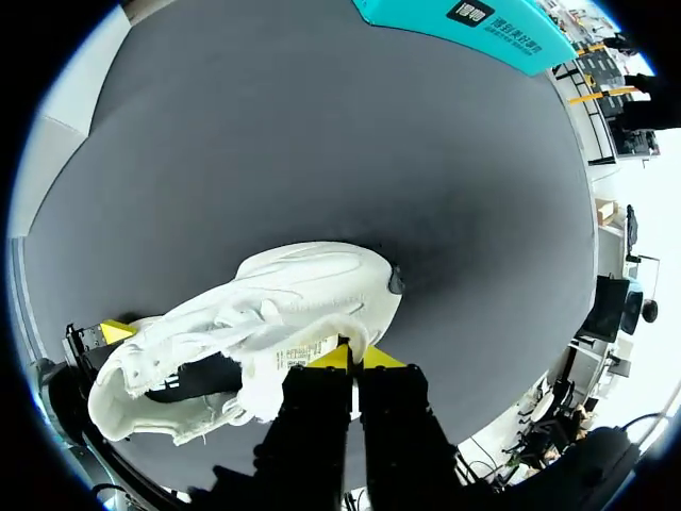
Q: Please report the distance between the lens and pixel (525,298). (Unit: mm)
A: 264mm
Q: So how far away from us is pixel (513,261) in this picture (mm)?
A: 246mm
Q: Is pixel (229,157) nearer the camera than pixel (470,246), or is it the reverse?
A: pixel (229,157)
